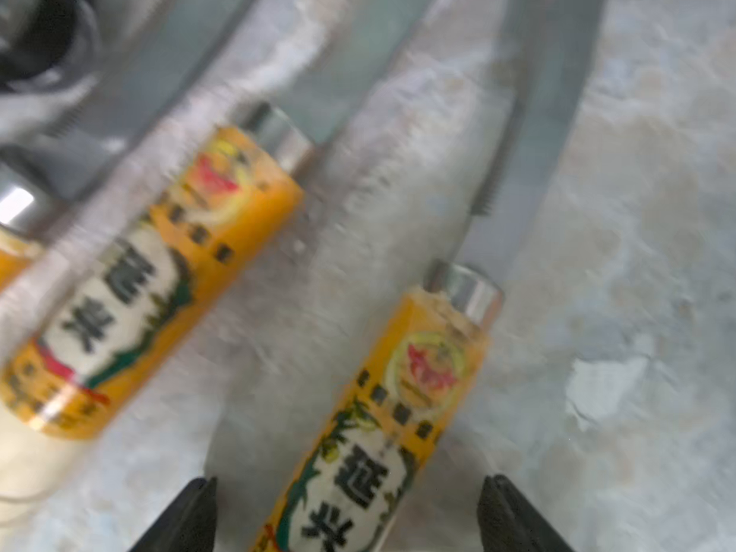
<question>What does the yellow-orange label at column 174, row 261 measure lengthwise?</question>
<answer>2.6 in</answer>
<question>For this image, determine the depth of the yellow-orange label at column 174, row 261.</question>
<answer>3.0 in</answer>
